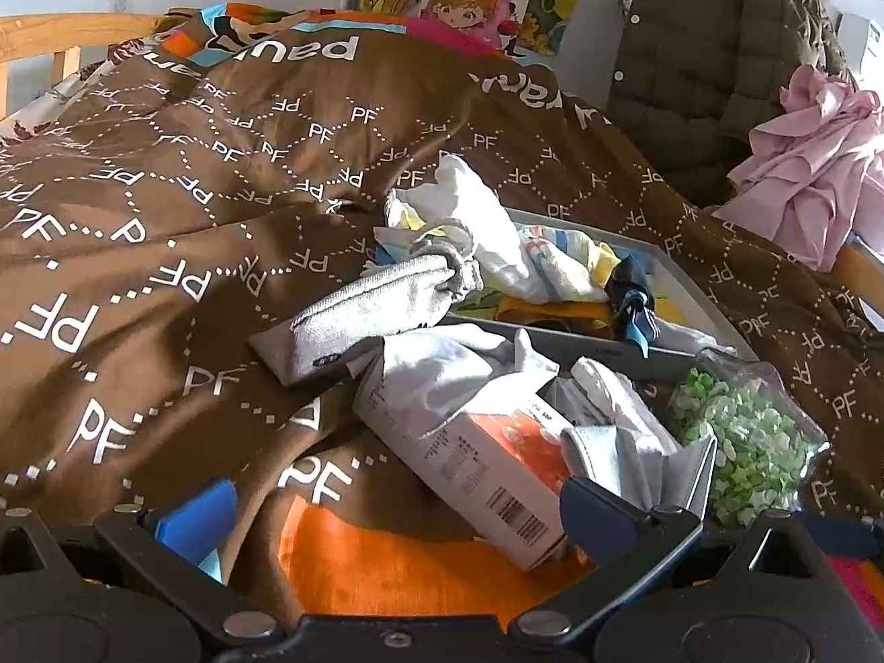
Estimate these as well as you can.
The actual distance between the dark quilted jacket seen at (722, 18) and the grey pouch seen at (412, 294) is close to 0.917 m.
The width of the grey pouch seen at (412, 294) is 0.030 m.
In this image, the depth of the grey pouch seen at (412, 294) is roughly 0.263 m.
